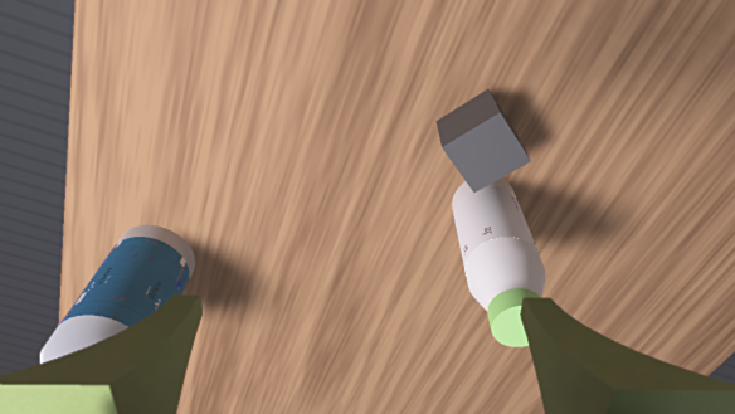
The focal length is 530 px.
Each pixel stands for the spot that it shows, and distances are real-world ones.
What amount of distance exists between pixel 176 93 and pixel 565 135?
0.835 feet

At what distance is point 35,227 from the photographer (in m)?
1.301

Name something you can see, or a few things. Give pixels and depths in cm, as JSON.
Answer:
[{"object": "cube", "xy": [481, 141], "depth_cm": 31.1}, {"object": "bottle", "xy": [499, 256], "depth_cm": 29.6}]

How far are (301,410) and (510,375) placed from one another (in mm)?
200

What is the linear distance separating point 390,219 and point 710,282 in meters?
0.253

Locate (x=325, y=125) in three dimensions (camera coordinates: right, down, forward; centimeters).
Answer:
(-2.8, -5.4, 34.9)

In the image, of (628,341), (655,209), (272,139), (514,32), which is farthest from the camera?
(628,341)

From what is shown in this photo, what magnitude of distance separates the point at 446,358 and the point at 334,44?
28.8 centimetres

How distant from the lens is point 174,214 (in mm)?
391

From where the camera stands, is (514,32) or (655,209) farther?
(655,209)

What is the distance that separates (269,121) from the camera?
13.73 inches

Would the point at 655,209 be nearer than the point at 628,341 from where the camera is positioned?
Yes

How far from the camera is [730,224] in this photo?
0.385 meters

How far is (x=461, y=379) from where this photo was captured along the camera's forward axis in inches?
18.99

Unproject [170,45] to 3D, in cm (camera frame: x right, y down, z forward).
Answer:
(-12.1, -9.9, 32.3)

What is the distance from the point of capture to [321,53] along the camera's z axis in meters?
0.323

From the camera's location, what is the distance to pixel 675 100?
0.335 m

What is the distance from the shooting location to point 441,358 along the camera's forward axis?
0.468 m
